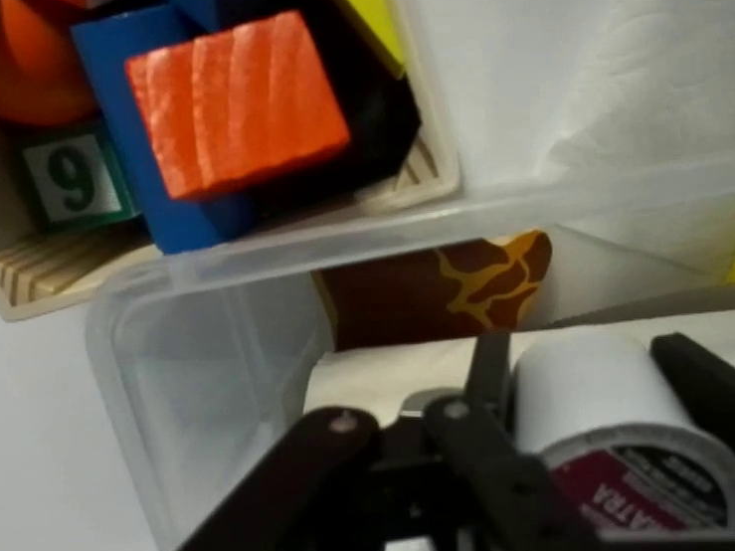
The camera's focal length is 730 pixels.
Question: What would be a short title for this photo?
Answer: Gripper above a clear bin

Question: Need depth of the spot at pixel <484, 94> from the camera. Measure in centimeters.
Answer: 24.0 centimetres

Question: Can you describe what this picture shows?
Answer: A black gripper holds a white cylinder with a dark red and black label over a clear plastic bin, next to a basket of colourful blocks.

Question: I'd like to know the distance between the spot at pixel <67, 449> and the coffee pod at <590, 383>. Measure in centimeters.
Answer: 24.0 centimetres

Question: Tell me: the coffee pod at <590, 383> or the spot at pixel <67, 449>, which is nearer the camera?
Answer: the coffee pod at <590, 383>

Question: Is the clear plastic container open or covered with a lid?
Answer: Open

